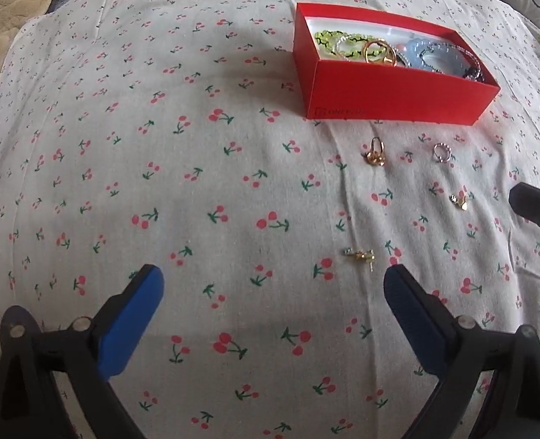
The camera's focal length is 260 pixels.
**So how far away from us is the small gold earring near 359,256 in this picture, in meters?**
about 0.149 metres

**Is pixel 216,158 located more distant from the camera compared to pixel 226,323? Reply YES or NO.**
YES

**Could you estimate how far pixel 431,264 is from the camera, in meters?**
about 0.146 metres

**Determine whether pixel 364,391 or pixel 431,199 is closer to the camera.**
pixel 364,391

